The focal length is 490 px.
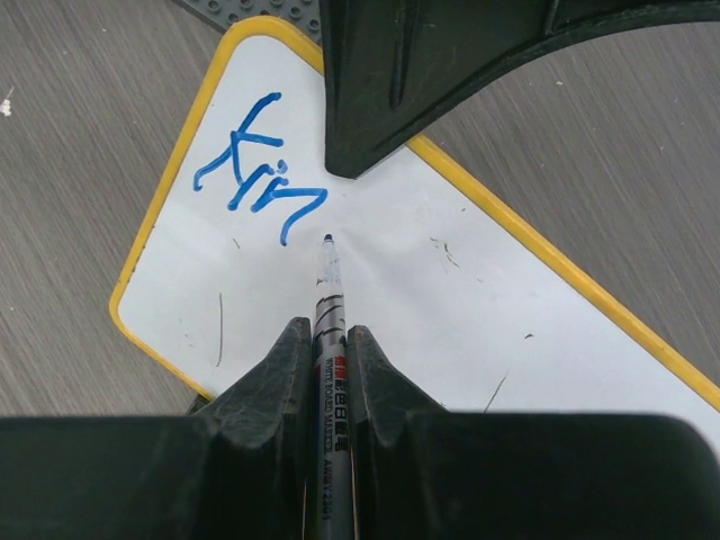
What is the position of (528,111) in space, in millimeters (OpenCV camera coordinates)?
(137, -129, 404)

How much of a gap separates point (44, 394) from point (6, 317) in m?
0.053

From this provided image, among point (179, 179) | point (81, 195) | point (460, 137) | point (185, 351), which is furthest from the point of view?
point (460, 137)

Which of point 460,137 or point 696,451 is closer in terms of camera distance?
point 696,451

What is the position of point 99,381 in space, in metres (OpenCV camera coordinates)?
(-0.165, 0.071, 0.299)

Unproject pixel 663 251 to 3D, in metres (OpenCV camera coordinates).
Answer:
(0.258, -0.016, 0.422)

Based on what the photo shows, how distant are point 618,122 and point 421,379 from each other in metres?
0.328

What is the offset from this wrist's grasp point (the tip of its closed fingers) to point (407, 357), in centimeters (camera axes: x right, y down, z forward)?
(3.1, 2.1, 7.7)

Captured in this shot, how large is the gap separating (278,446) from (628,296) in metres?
0.414

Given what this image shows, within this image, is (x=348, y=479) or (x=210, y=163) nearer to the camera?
(x=348, y=479)

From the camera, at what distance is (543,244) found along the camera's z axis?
17.6 centimetres

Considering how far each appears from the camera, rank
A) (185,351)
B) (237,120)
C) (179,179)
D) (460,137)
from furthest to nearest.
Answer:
(460,137) → (185,351) → (179,179) → (237,120)

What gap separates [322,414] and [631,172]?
41.2 cm

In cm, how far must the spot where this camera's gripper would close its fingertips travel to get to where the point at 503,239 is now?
7.5

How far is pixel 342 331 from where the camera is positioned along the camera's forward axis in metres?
0.141

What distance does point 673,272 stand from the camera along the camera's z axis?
42.2cm

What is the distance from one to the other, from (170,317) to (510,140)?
29.2 centimetres

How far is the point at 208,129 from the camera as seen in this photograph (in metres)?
0.197

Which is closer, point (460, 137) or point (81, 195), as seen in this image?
point (81, 195)

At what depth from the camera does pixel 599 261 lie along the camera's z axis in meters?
0.405

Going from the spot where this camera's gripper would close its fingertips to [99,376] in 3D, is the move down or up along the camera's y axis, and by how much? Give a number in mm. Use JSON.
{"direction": "down", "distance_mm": 47}

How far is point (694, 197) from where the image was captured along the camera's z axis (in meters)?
0.437

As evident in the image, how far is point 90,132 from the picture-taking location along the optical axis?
12.40 inches

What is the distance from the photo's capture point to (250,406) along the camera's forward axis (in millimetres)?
83

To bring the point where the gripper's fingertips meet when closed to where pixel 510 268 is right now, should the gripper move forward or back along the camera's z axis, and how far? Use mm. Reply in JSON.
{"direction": "forward", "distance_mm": 36}

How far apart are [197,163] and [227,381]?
0.134m

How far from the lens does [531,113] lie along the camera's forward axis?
0.405m
